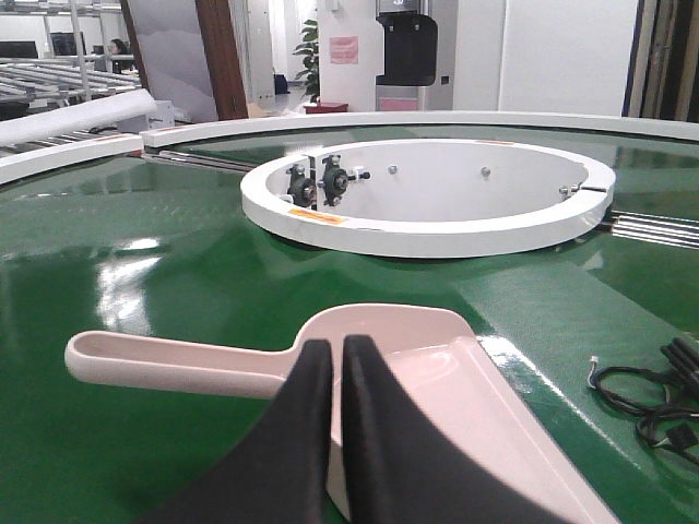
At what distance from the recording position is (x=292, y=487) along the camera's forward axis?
0.070 meters

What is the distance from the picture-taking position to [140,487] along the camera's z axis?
323 millimetres

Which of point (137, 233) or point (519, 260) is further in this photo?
point (137, 233)

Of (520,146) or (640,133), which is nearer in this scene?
(520,146)

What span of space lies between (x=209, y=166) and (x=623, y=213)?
80.4 centimetres

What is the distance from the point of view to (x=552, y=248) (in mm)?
657

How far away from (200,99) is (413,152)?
1149mm

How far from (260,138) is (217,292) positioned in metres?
1.017

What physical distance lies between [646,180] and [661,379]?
2.215 feet

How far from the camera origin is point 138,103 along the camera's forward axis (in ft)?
5.742

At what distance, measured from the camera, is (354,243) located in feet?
2.117

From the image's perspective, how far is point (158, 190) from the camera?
38.77 inches

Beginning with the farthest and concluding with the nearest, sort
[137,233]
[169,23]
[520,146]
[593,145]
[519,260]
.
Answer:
1. [169,23]
2. [593,145]
3. [520,146]
4. [137,233]
5. [519,260]

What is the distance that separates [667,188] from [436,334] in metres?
0.698

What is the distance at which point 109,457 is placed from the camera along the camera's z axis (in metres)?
0.346

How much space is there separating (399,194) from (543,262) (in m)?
0.592

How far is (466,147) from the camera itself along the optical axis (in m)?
1.151

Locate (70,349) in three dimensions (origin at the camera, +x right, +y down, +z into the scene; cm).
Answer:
(-13.8, 5.8, 28.6)

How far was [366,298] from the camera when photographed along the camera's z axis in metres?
0.548

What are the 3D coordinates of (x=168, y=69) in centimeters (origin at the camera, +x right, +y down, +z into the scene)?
(-63.1, -65.7, 208.8)

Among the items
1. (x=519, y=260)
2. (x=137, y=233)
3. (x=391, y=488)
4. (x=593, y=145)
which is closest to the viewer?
(x=391, y=488)

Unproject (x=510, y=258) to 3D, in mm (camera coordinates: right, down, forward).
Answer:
(208, 22, 629)

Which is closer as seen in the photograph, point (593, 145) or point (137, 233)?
point (137, 233)
